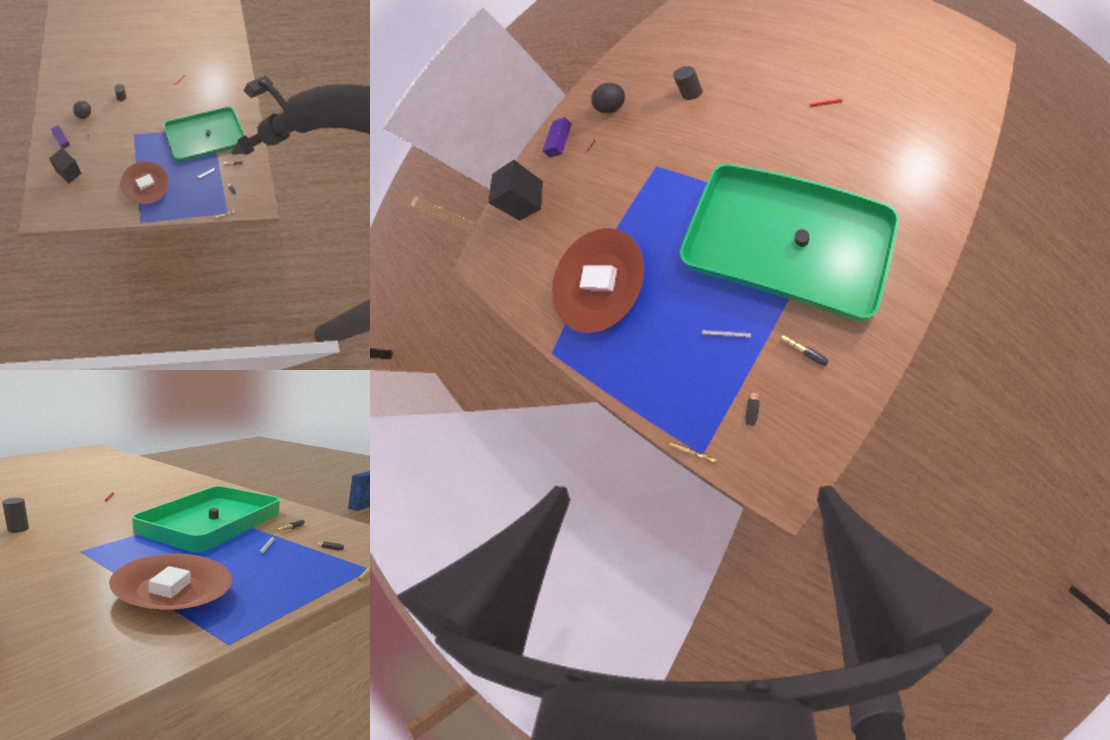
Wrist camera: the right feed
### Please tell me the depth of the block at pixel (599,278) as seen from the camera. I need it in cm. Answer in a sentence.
The distance from the camera to the block at pixel (599,278) is 39 cm.

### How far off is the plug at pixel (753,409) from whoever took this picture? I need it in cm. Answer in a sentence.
The plug at pixel (753,409) lies at roughly 38 cm from the camera.

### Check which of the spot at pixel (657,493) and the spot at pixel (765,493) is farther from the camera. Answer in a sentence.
Between the spot at pixel (657,493) and the spot at pixel (765,493), the more distant from the lens is the spot at pixel (657,493).

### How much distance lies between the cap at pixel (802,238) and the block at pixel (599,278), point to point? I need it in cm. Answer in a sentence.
The 3D distance between the cap at pixel (802,238) and the block at pixel (599,278) comes to 25 cm.

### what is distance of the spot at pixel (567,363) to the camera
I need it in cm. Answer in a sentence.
The distance between the lens and the spot at pixel (567,363) is 42 cm.

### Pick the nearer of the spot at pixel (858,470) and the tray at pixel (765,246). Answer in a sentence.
Measured from the camera, the closer of the spot at pixel (858,470) and the tray at pixel (765,246) is the tray at pixel (765,246).

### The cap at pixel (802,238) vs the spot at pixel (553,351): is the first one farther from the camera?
nope

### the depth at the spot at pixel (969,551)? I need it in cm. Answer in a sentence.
Judging by eye, the spot at pixel (969,551) is 111 cm from the camera.

